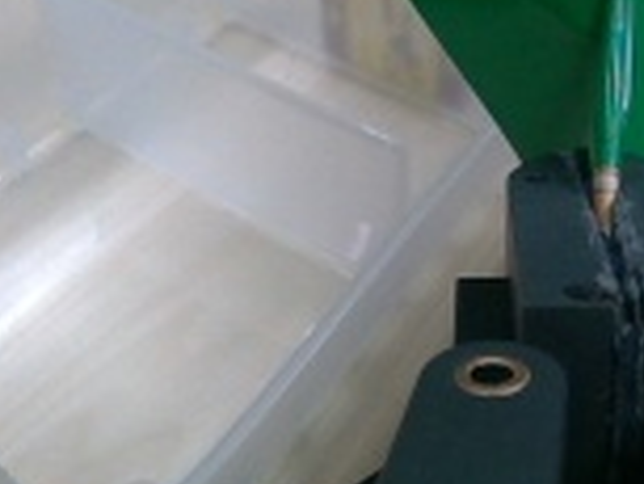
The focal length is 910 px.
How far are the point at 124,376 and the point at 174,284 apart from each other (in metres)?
0.032

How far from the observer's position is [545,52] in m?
0.124

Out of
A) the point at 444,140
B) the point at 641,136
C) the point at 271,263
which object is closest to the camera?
the point at 641,136

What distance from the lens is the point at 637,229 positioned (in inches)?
3.48

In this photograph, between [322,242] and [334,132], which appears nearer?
[334,132]

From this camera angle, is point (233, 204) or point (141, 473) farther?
point (233, 204)

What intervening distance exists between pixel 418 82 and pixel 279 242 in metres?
0.078

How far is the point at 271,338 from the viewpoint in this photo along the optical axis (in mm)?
263

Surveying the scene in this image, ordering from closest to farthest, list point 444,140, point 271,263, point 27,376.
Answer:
point 27,376, point 271,263, point 444,140

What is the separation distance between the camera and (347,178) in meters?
0.246

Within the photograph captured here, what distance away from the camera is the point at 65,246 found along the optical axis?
28.5 cm

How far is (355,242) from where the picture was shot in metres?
0.265

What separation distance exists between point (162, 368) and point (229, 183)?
5.9 centimetres

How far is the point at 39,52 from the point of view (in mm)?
293

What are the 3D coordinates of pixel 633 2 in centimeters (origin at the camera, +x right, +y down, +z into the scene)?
(4.2, -3.2, 11.6)

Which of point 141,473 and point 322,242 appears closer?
point 141,473

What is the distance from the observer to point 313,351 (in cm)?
20.4

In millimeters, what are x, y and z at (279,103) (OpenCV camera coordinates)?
(-10, -36, 241)

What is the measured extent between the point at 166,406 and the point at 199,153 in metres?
0.075

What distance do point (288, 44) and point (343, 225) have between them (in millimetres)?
108

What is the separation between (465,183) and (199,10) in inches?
5.57

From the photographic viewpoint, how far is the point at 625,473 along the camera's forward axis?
0.262 feet

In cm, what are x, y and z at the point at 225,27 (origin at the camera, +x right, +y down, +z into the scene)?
(-3.5, -8.1, 35.3)
